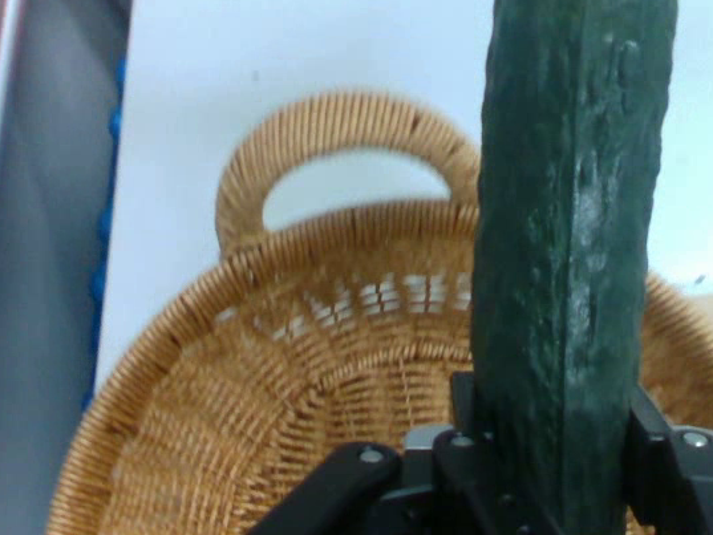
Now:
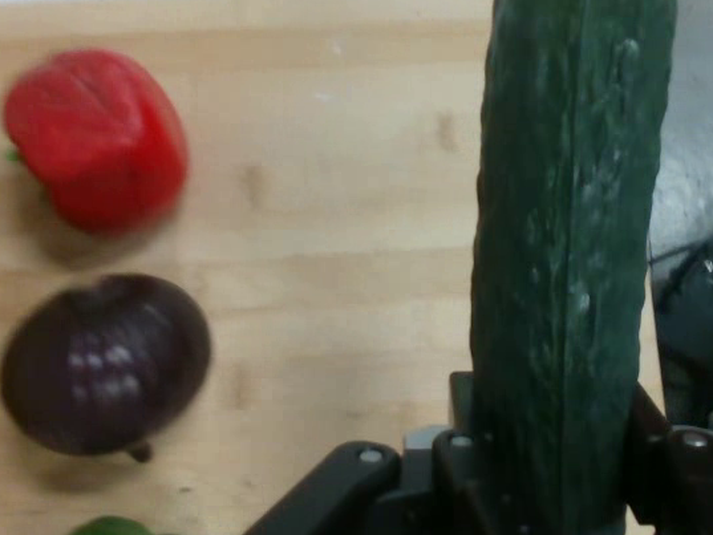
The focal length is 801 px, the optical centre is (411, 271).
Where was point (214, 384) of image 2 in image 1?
out of view
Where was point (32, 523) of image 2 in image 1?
out of view
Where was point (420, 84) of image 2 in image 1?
out of view
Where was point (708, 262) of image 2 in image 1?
out of view
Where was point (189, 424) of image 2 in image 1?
out of view
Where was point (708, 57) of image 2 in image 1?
out of view
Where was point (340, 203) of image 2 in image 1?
out of view
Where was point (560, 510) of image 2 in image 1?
moved
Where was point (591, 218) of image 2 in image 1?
moved
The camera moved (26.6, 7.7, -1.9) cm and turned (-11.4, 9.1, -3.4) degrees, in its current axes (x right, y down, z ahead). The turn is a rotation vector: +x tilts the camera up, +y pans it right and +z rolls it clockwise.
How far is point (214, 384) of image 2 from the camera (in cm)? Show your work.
Same point in image 1: out of view, so can't triangulate
Depth by eye ≈ 37.1 cm
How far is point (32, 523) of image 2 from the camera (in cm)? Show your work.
Same point in image 1: out of view, so can't triangulate
Depth by eye ≈ 35.8 cm
